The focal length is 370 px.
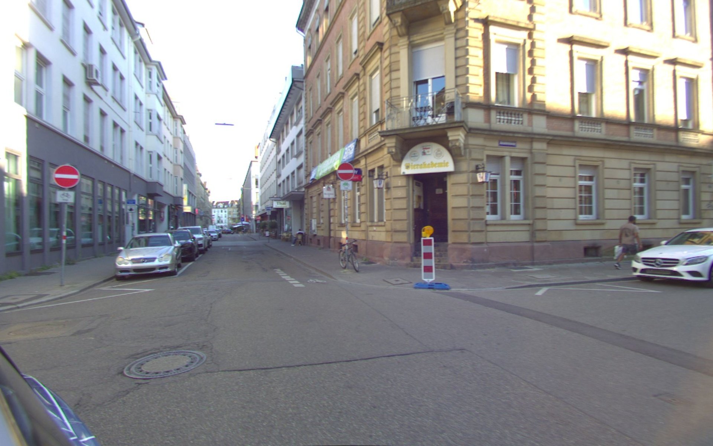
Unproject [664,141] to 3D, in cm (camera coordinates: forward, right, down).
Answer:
(1506, 1276, -316)

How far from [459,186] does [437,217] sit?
2.25 metres

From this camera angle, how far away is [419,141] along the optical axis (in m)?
12.8

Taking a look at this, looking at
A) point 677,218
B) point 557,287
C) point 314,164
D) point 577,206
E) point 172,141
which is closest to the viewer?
point 557,287

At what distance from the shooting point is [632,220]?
12.1 metres

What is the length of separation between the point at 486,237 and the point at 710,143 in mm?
12263

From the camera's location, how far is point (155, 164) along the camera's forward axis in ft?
98.4

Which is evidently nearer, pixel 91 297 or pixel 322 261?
pixel 91 297

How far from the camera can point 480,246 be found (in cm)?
1200

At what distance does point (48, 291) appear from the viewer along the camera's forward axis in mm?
9207

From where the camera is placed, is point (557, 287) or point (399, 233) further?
point (399, 233)

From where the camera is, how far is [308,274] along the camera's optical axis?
13159 millimetres

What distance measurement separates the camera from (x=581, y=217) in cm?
1390

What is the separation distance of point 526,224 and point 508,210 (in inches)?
34.7

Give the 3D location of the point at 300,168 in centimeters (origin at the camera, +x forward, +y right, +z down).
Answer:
(3137, -423, -436)

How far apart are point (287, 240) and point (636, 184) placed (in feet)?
89.2

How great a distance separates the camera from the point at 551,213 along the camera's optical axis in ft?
43.3

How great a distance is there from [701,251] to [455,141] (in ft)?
21.7

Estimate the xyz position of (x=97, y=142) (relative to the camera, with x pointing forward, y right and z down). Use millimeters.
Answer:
(18823, -12854, -3889)

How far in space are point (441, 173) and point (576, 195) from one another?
524cm

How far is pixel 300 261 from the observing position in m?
17.1

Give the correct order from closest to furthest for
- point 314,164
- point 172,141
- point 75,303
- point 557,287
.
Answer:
point 75,303, point 557,287, point 314,164, point 172,141

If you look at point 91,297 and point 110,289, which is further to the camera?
point 110,289
